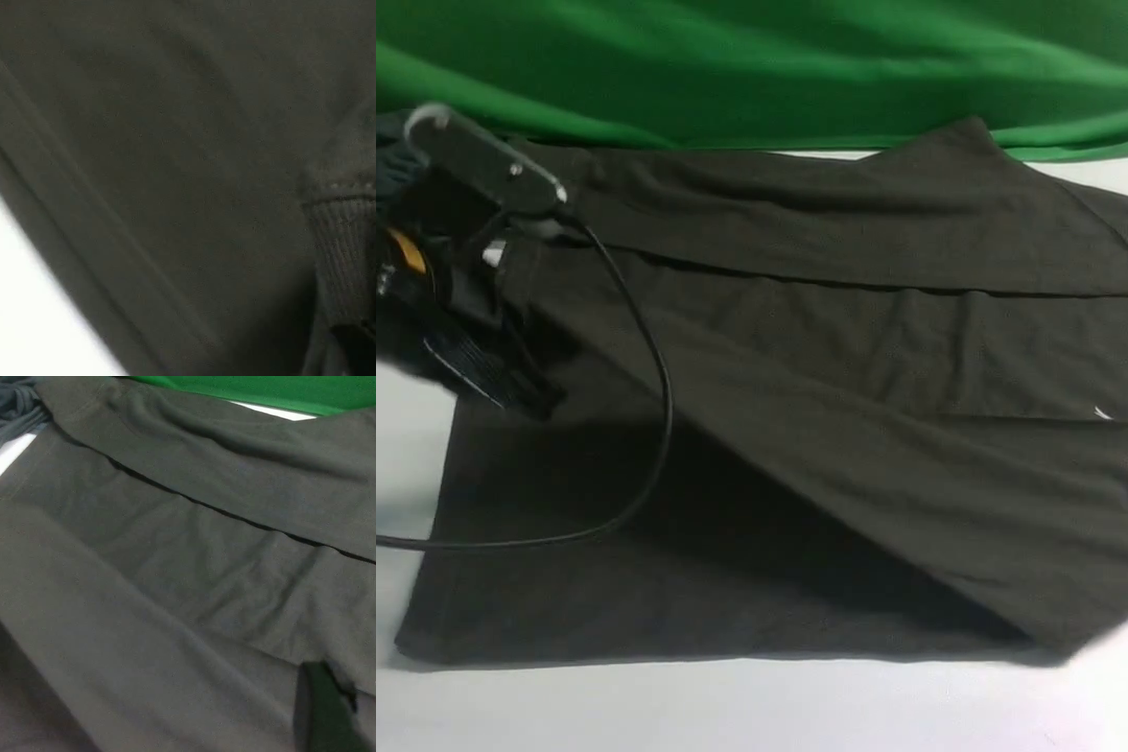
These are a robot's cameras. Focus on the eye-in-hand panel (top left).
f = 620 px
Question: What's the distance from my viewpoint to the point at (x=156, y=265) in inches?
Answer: 8.9 inches

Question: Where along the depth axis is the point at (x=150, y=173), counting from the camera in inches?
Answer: 9.2 inches

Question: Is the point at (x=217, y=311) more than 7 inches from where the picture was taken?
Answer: Yes

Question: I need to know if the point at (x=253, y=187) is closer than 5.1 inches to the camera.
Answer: No

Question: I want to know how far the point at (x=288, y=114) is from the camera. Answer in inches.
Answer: 9.0 inches

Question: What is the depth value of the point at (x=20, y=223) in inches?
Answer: 9.4 inches

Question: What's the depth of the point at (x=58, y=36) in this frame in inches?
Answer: 9.7 inches

